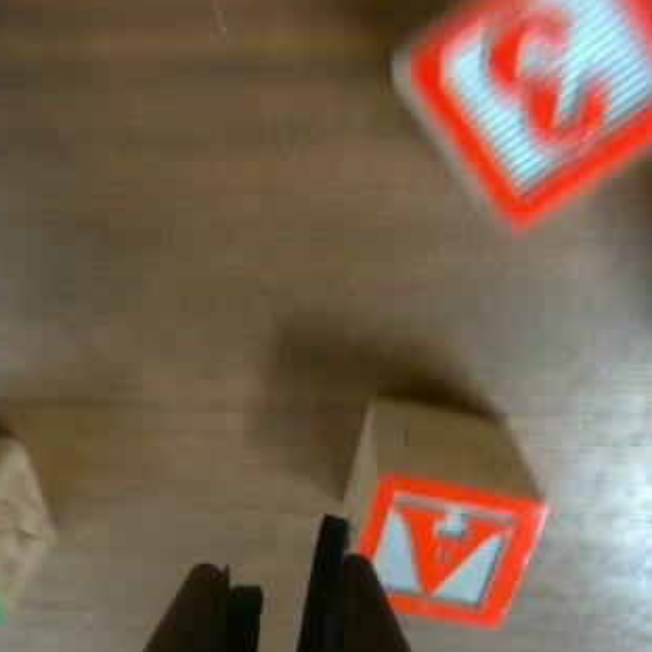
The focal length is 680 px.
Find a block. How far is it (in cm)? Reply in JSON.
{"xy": [445, 508], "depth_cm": 12.1}
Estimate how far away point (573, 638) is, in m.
0.165
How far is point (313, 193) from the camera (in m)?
0.132
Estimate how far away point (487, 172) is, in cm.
9.7
